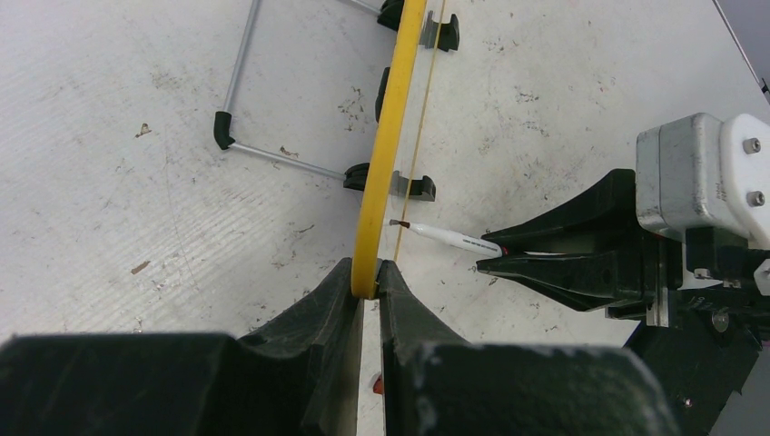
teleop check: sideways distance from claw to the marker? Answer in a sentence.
For the fingers to line up with the marker, the hand should shift 7.2 centimetres to the right.
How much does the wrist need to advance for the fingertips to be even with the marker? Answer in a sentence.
The approach depth from the fingertips to the marker is about 7.7 centimetres.
